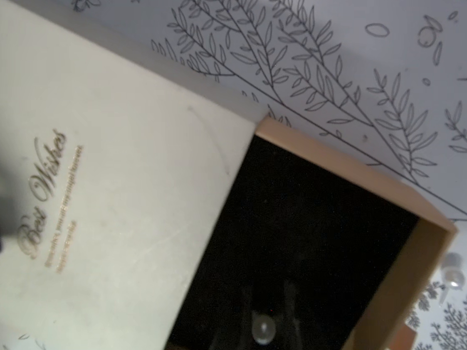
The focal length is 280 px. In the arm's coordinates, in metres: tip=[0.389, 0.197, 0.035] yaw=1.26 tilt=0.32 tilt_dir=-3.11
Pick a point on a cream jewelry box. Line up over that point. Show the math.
Cream jewelry box: pixel (76, 139)
Going straight down, the gripper lands at: (266, 297)
Gap right in the image ≈ -0.054 m
Gap up in the image ≈ 0.052 m
Image right, in the arm's axes = (cos(yaw), sin(yaw)) = (cos(1.26), sin(1.26)) = (0.306, 0.952)
Image up, in the arm's axes = (-sin(yaw), cos(yaw)) = (-0.952, 0.306)
Move = gap right × image right + gap up × image up = -0.054 × (0.306, 0.952) + 0.052 × (-0.952, 0.306) = (-0.066, -0.035) m
Goal = tip + move = (0.389, 0.197) + (-0.066, -0.035) = (0.323, 0.162) m
Length of the move = √((-0.066)² + (-0.035)²) = 0.075 m
Lined up already (within 0.02 m)? 0.075 ≥ 0.02, so no
